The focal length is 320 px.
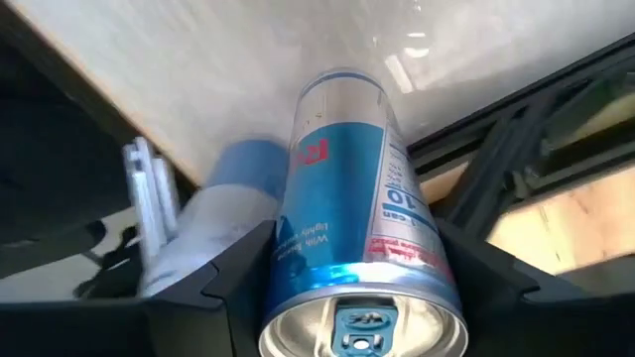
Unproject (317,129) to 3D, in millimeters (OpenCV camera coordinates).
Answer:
(-2, -16, 105)

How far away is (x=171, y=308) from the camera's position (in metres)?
0.043

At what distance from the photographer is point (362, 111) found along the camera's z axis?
10.7 centimetres

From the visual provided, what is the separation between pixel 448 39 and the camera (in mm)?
181

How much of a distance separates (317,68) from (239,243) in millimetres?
138

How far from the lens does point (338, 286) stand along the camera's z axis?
6.4 centimetres

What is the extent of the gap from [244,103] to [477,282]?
17.8cm

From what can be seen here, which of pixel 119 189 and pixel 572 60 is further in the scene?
pixel 119 189

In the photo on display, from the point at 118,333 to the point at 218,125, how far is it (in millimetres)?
199

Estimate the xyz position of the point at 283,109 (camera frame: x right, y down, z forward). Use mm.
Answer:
(-26, -45, 211)

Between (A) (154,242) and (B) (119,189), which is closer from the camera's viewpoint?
(A) (154,242)

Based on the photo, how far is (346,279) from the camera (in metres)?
0.064

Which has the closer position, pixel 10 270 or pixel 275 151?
pixel 275 151

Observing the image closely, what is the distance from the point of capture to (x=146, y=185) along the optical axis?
0.229m

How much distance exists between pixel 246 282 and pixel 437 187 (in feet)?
0.611

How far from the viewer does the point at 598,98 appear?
0.549 ft

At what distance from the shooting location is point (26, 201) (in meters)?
0.426
